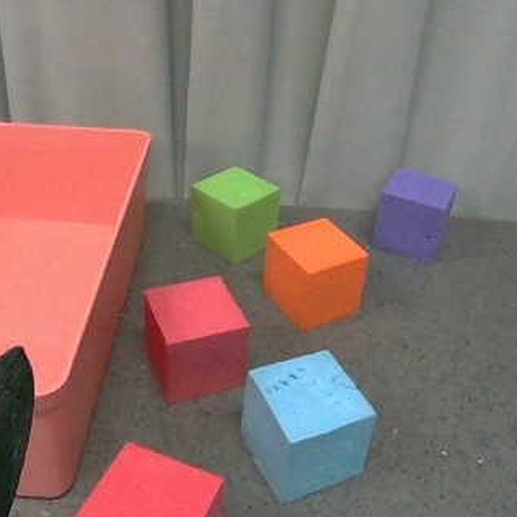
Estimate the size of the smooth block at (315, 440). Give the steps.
Physical size ≈ 8.2 cm
Edges: (284, 361), (332, 484)
Size in the image = √((332 - 284)² + (484 - 361)²) = 132 px
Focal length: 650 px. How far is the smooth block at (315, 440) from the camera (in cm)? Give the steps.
Distance from the camera = focal length × physical size / size in the image = 650 × 8.2 / 132 = 40.4 cm
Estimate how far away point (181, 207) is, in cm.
69.7
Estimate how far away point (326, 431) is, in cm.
37.6
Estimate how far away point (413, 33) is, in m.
0.598
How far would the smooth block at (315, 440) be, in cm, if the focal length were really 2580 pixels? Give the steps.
Distance from the camera = focal length × physical size / size in the image = 2580 × 8.2 / 132 = 160.3 cm
